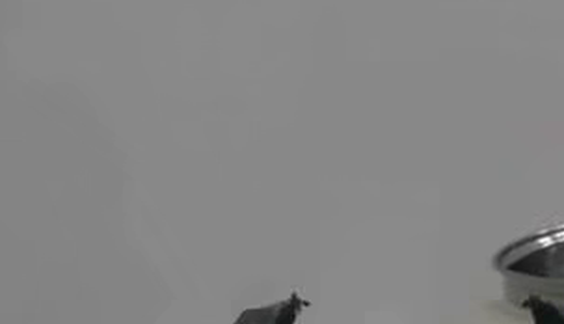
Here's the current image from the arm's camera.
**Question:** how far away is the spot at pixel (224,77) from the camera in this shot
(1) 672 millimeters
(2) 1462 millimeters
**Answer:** 1

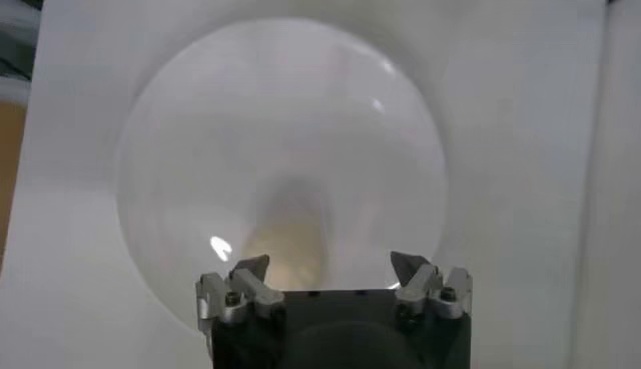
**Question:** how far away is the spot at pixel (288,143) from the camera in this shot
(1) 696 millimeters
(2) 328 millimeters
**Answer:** 2

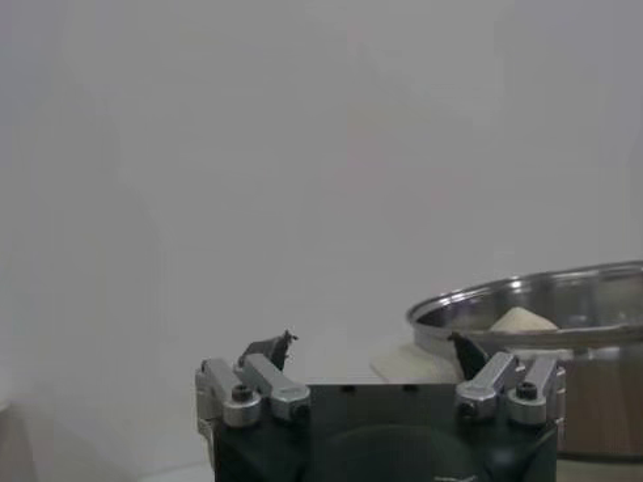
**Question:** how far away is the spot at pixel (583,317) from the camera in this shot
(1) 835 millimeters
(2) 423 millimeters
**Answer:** 2

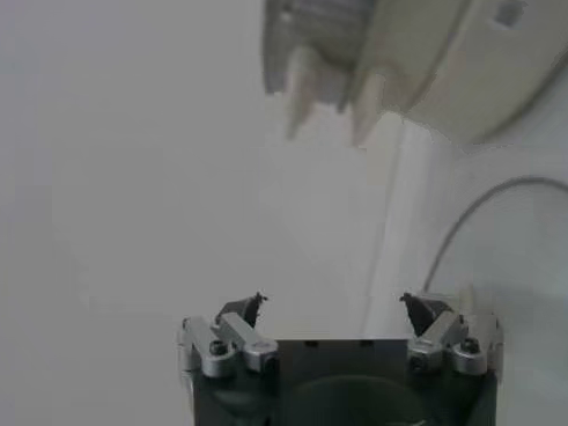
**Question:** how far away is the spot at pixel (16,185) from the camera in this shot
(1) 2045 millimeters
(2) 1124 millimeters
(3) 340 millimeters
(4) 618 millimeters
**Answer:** 4

